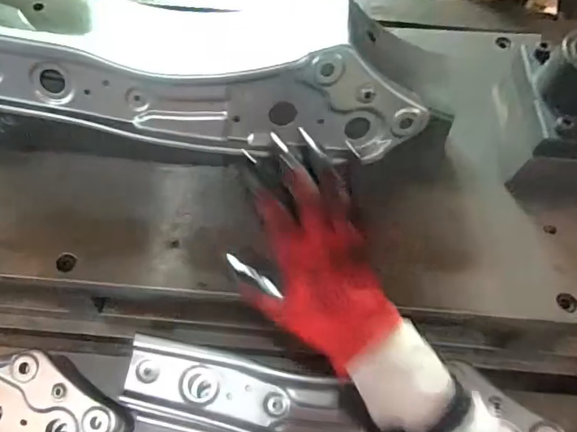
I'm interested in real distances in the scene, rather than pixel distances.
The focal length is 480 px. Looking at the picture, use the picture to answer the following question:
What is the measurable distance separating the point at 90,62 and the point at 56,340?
0.368 metres

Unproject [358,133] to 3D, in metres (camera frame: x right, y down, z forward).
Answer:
(0.064, -0.080, 0.510)

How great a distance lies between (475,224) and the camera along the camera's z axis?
1.802ft

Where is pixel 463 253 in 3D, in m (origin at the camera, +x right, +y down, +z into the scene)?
(0.177, 0.042, 0.545)

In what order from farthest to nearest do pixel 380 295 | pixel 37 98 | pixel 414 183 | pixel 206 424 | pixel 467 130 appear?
pixel 467 130, pixel 414 183, pixel 206 424, pixel 37 98, pixel 380 295

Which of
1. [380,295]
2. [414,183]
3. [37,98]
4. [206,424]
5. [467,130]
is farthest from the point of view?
[467,130]

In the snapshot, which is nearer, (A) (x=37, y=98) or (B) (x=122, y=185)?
(A) (x=37, y=98)

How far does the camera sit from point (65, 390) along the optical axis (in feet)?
1.519

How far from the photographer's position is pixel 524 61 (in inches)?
22.70

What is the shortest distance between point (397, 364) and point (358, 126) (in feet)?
0.818

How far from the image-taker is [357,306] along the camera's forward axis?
14.10 inches

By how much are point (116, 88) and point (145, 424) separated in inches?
14.23

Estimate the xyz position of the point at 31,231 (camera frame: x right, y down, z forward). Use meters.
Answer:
(-0.285, 0.016, 0.494)

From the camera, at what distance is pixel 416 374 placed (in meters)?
0.345

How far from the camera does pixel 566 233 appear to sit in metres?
0.559

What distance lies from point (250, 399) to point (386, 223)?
242mm

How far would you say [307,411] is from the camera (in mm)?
503

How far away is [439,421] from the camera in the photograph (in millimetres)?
345

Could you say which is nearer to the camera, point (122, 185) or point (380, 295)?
point (380, 295)

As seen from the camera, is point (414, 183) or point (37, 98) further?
point (414, 183)

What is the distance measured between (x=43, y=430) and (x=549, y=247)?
0.555 metres

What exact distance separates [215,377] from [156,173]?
234mm

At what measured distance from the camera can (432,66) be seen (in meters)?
0.567
